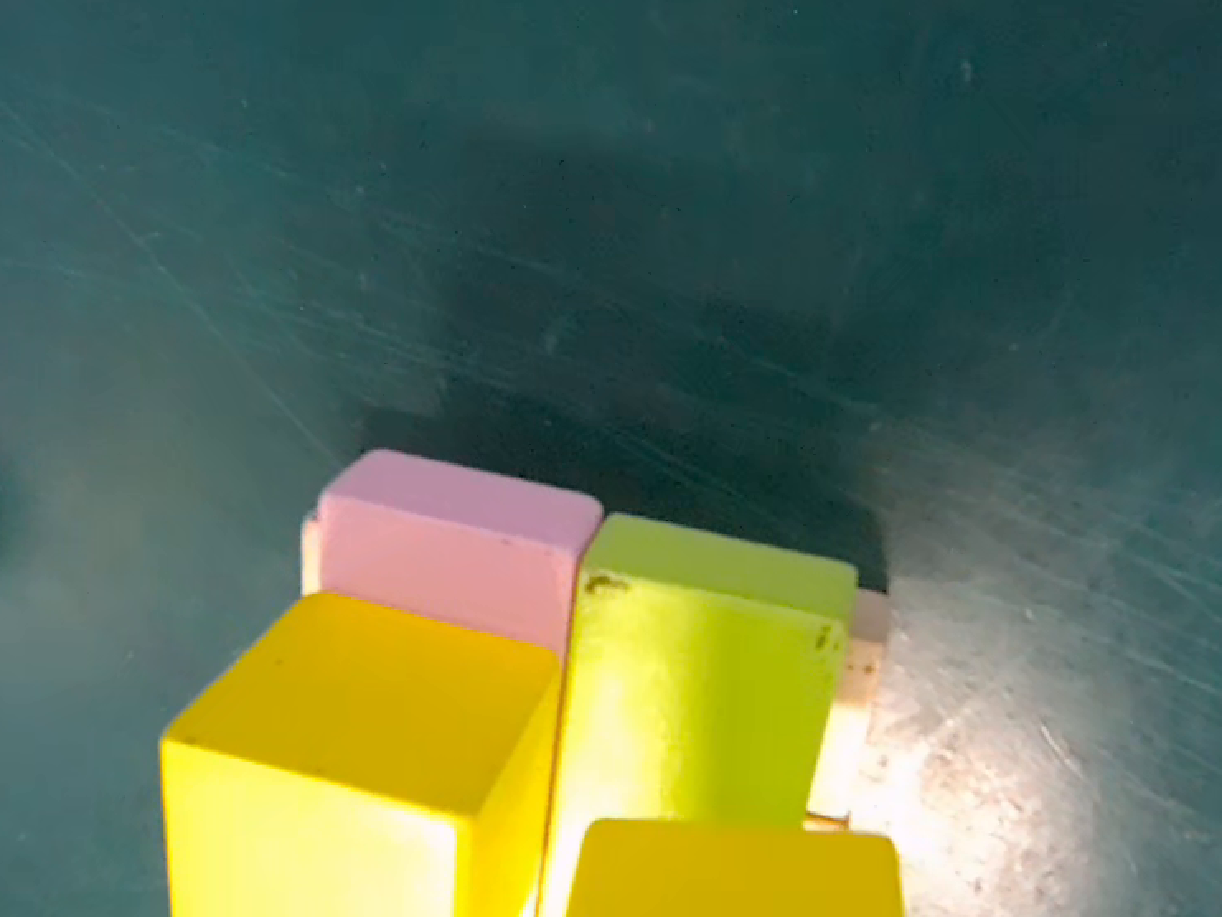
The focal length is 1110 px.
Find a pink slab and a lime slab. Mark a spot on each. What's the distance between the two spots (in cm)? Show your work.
Pink slab: pixel (455, 541), depth ≈ 12.1 cm
Lime slab: pixel (693, 686), depth ≈ 12.1 cm
Difference in the image plane ≈ 3.0 cm
Depth difference = 12.1 − 12.1 = 0.0 cm
Total distance = √(difference in the image plane² + depth difference²) = √(3.0² + 0.0²) = 3.0 cm
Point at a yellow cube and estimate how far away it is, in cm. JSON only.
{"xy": [345, 827], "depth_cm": 10.0}
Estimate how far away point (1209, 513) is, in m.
0.134
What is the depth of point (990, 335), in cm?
13.1
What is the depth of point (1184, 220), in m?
0.122
